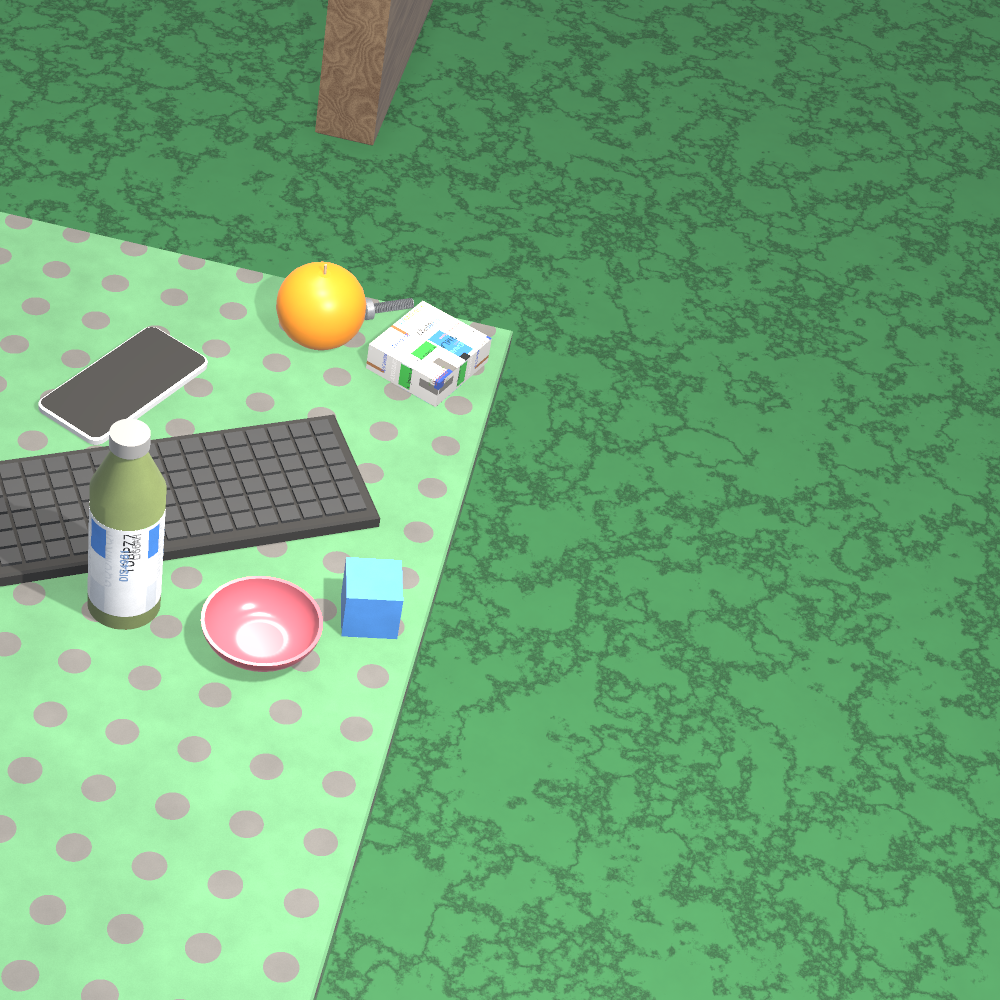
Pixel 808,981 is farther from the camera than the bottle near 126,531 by 0.86 m.
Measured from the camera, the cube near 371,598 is 1.74 m away.
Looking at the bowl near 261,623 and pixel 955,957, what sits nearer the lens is the bowl near 261,623.
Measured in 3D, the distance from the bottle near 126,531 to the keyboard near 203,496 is 0.17 m.
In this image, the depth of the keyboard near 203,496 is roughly 1.83 m.
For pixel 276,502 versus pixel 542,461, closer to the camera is pixel 276,502.
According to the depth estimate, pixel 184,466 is 1.85 m from the camera.
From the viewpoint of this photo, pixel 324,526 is 1.83 m away.
